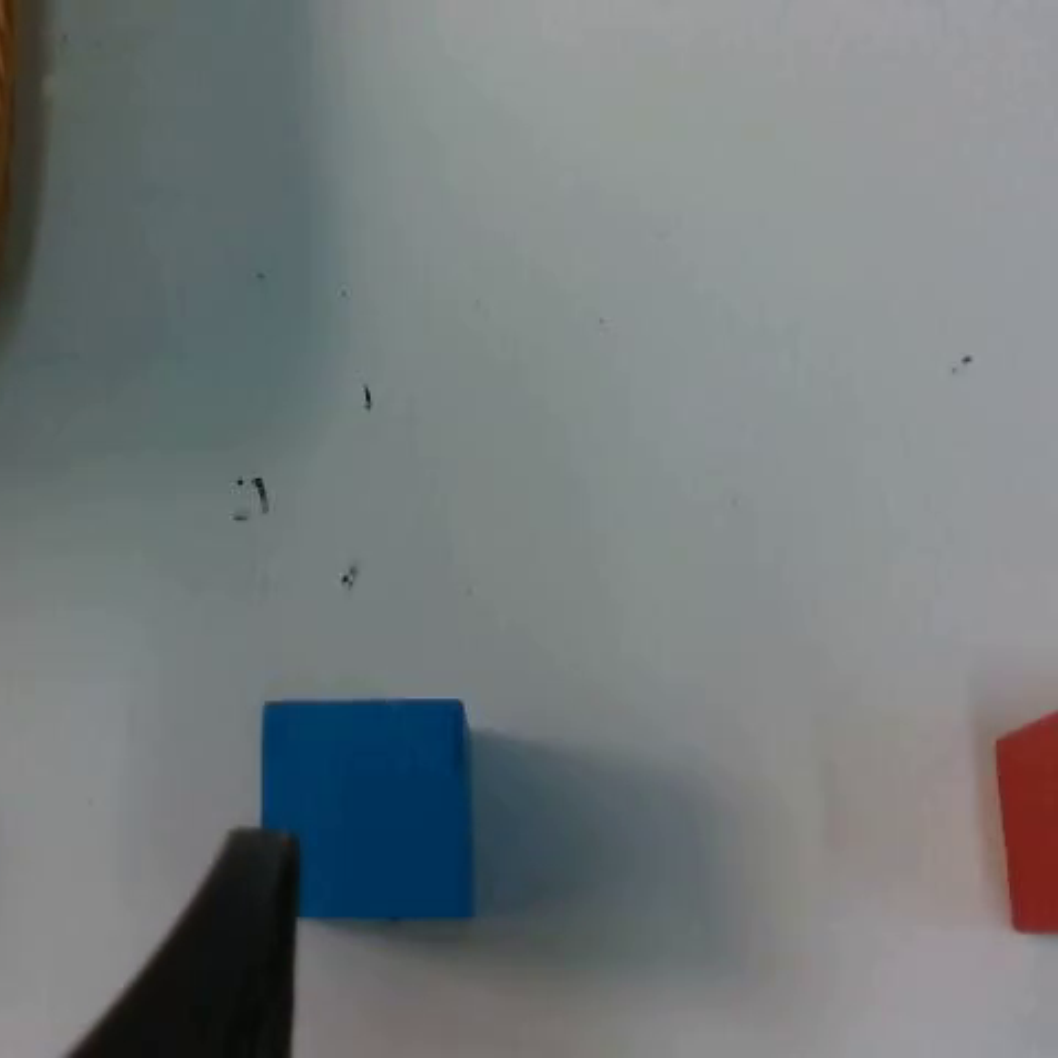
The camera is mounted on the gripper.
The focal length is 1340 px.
In the wrist camera's frame, what's the left/right, up/down and forward/back translation from the blue cube seen at (364,776) to the red cube seen at (1026,750)? Give it in centimetres. Roughly is fine.
16 centimetres to the right, 1 centimetre up, 1 centimetre forward.

Is the blue cube seen at (364,776) too wide to be grasped by fingers that can open only to 10 centimetres? Yes or no?
No.

